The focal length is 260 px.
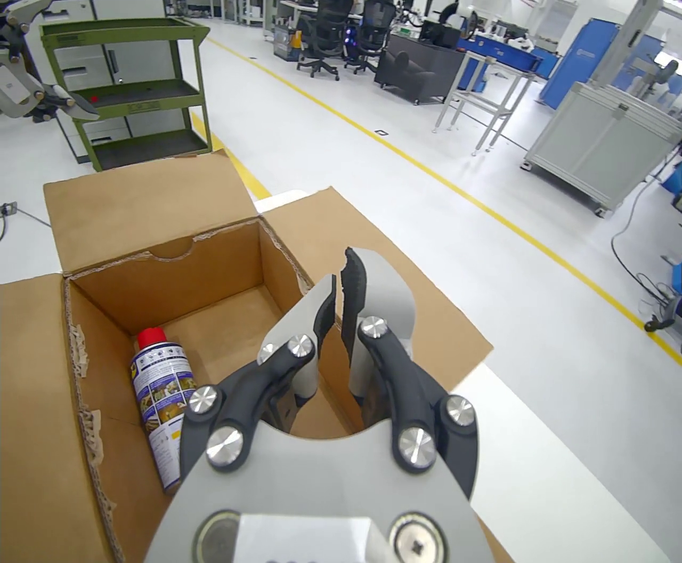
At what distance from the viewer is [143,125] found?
1.561m

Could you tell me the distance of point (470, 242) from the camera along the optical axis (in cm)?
161.4

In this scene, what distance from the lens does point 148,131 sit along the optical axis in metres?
1.599

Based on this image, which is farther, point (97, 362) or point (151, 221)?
point (151, 221)

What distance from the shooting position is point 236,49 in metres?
3.762

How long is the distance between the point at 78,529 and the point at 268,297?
1.112 feet

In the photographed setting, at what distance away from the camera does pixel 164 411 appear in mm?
276

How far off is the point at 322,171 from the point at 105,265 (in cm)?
178.2

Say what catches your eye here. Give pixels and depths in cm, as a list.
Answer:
- spray can (160, 394): 28.6 cm
- box (160, 256): 31.4 cm
- green shelf cart (134, 90): 123.5 cm

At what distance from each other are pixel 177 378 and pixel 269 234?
0.209m

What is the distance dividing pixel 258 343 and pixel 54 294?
246 mm

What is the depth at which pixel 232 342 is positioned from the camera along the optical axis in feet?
1.307

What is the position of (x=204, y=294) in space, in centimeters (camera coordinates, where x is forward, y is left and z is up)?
(40.5, 19.4, -3.3)

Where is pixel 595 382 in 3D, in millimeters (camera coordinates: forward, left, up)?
(1101, -1306, -528)

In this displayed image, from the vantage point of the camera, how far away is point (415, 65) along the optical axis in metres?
3.189

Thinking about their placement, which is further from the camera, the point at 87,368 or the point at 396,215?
the point at 396,215

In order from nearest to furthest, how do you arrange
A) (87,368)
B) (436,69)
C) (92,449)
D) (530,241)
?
(92,449) < (87,368) < (530,241) < (436,69)

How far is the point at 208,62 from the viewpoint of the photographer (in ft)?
10.558
